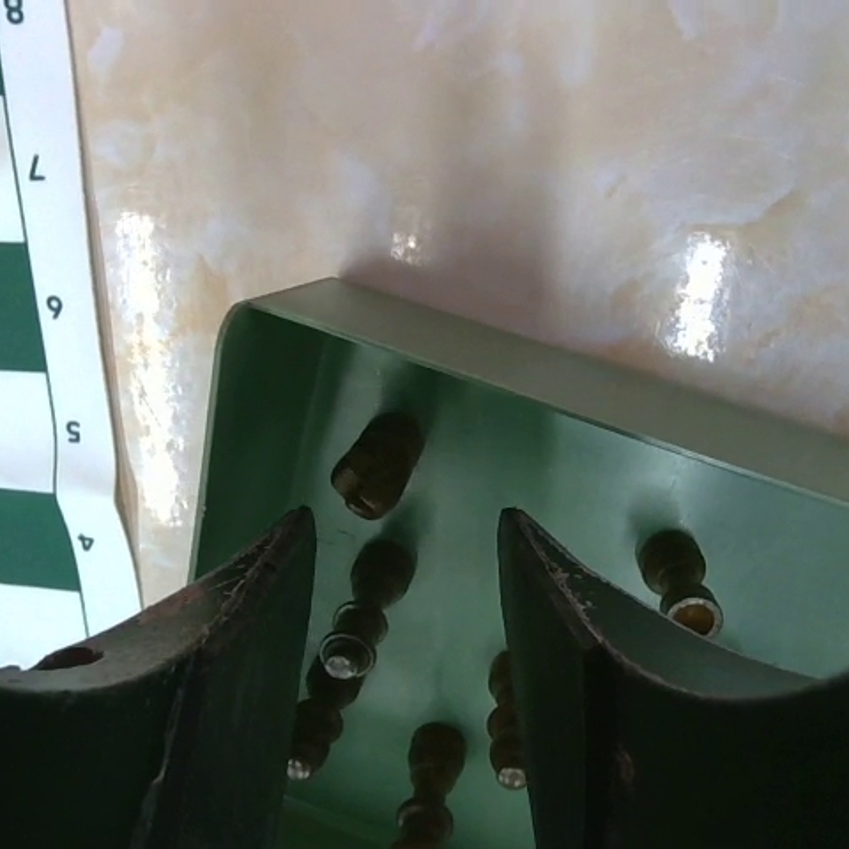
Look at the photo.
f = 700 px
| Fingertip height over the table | 1.8 in |
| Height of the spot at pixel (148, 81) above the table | 0.0 in |
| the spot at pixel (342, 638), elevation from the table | 1.8 in |
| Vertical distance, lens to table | 7.0 in |
